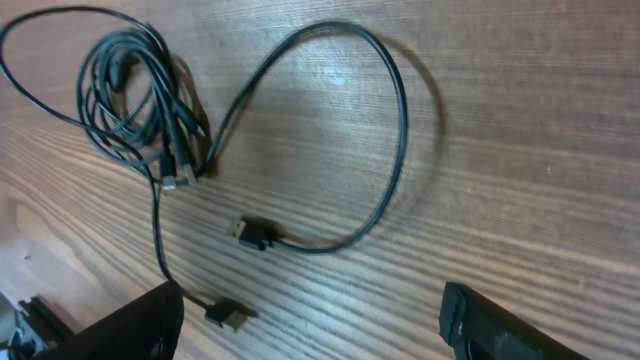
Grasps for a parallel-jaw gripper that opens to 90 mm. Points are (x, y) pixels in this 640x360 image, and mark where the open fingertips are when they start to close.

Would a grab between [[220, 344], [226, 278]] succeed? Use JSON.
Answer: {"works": true}

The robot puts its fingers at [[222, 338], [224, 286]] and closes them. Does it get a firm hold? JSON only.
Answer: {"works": true}

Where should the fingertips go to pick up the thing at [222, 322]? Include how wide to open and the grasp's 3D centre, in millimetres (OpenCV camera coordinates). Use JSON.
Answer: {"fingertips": [[220, 331], [225, 289]], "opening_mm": 32, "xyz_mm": [-63, 89, 218]}

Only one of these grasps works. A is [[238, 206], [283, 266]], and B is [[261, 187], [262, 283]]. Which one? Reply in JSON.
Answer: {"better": "B", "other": "slips"}

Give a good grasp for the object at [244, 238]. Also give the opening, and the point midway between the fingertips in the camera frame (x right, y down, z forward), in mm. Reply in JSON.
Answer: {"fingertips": [[256, 262], [259, 207]], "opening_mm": 34, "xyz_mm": [-35, 34, 194]}

